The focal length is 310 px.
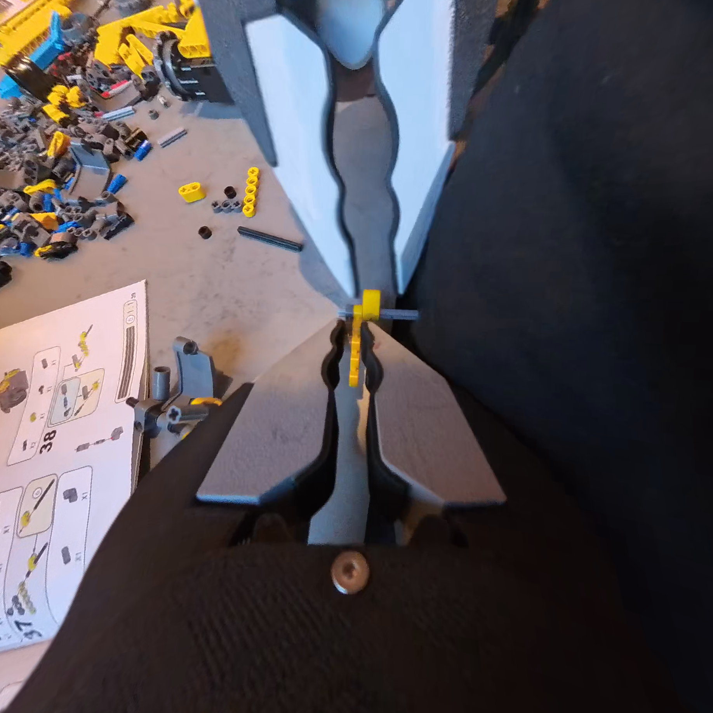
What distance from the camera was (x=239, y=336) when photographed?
0.587 ft

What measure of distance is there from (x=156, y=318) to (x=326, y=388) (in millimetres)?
154

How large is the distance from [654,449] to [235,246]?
0.699ft

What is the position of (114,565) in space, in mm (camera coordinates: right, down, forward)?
(-42, 36, 54)

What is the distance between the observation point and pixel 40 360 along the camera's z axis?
0.637 feet

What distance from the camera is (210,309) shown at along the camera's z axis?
0.617 ft

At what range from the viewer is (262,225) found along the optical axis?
0.662ft

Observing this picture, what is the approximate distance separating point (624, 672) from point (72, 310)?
28.5 centimetres

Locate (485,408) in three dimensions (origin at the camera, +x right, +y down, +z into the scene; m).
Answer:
(0.036, 0.015, 0.089)

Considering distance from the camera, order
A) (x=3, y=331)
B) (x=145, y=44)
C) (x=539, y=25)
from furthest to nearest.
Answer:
(x=145, y=44), (x=3, y=331), (x=539, y=25)

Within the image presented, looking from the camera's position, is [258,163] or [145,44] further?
[145,44]

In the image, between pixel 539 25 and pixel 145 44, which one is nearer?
pixel 539 25

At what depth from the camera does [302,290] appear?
182 millimetres

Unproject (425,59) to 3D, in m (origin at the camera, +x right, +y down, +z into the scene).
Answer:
(0.023, -0.098, 0.102)

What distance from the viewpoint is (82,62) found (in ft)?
0.973

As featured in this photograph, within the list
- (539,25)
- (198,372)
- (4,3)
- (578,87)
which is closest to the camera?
(578,87)

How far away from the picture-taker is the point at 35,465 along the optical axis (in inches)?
6.40

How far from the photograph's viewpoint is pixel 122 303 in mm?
199

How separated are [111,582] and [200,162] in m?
0.265

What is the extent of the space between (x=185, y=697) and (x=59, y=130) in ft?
1.294

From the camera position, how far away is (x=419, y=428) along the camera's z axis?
0.264 ft

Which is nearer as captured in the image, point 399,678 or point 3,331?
point 399,678

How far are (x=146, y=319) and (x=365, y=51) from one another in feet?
0.592
